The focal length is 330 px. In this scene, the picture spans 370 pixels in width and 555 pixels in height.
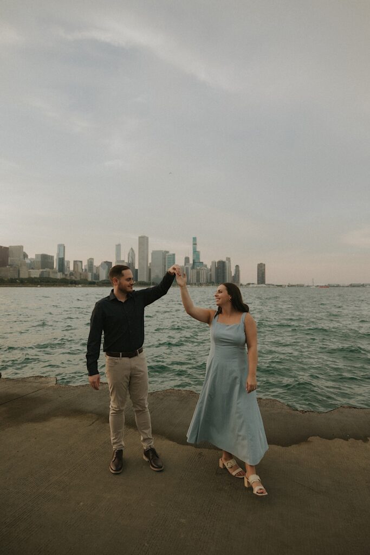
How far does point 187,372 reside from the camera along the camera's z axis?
11547 millimetres

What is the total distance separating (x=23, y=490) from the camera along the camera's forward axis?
3021mm

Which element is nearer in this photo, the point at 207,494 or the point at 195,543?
the point at 195,543

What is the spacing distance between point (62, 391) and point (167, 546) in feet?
12.4

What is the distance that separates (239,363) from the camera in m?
3.41

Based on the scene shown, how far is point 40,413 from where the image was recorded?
4.68m

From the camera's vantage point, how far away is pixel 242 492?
3041mm

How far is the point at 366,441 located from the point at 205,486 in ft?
6.93

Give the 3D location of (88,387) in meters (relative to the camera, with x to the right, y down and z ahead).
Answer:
(-1.72, 1.96, 5.89)

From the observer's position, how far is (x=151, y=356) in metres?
14.2

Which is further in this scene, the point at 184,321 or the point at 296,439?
the point at 184,321

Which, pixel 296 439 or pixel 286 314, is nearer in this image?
pixel 296 439

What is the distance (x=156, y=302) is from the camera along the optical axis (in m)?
62.4

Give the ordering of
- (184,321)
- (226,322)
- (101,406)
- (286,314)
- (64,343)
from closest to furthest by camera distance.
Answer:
(226,322) → (101,406) → (64,343) → (184,321) → (286,314)

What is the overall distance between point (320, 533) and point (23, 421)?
12.2ft

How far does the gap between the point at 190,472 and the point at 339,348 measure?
49.6ft

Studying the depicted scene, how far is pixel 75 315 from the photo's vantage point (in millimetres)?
33219

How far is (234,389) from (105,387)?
10.8 feet

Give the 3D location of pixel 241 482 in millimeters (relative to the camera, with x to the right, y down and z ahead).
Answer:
(555, 1995, 3221)

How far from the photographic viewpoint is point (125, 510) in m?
2.77

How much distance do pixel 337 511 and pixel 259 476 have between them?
0.76m

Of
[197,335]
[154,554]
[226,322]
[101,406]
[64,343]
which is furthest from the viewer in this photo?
[197,335]

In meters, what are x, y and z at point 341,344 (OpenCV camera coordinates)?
(8.27, 3.53, 17.44)
